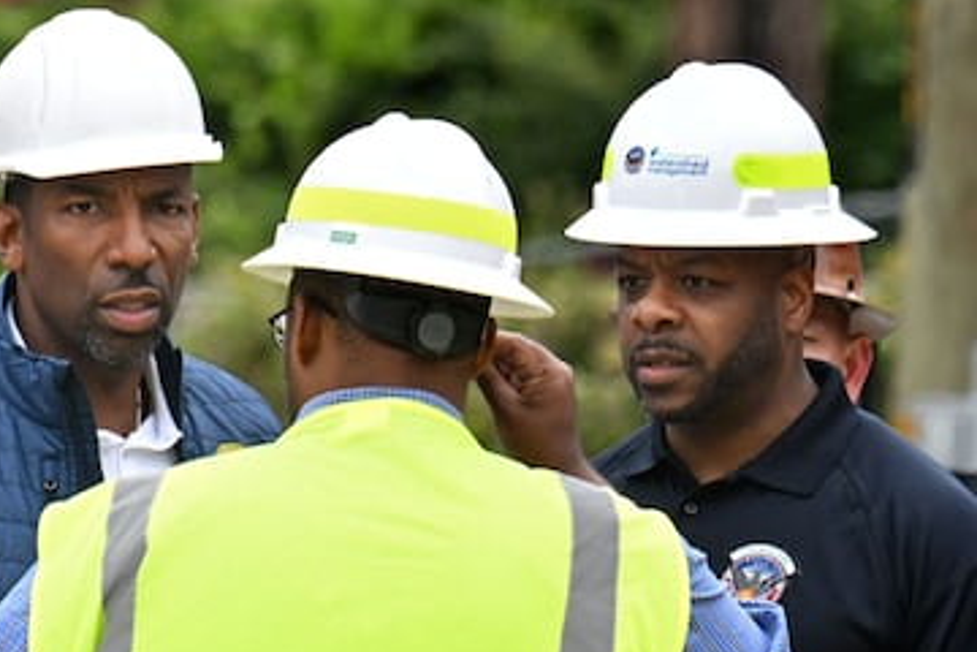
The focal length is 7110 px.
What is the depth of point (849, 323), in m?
12.070
